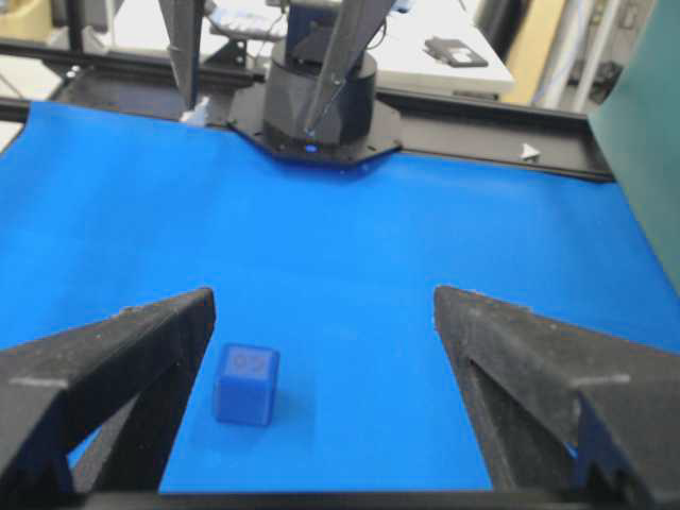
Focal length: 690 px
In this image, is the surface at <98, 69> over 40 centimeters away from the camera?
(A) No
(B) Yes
B
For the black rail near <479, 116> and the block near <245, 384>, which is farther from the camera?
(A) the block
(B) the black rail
B
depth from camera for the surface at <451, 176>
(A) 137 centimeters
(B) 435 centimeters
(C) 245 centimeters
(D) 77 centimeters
D
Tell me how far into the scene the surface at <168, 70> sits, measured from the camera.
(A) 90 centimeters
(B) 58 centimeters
A
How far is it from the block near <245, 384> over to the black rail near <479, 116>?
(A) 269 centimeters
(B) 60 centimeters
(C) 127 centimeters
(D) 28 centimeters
B
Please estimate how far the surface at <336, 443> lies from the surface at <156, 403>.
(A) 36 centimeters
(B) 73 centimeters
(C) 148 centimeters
A
